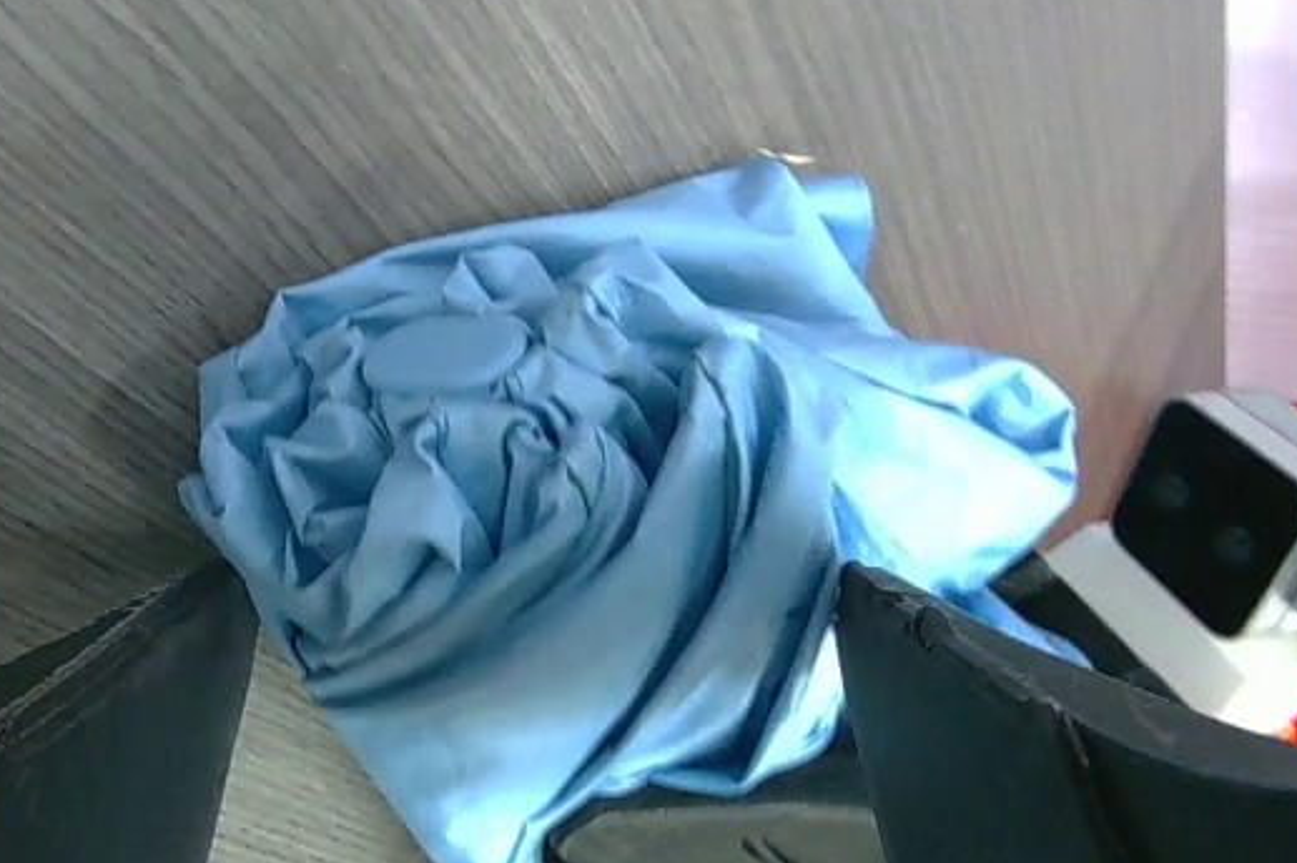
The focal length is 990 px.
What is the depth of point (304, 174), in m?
0.149
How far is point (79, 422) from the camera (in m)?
0.134
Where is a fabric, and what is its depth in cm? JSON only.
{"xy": [543, 477], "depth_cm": 13.6}
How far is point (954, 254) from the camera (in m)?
0.322
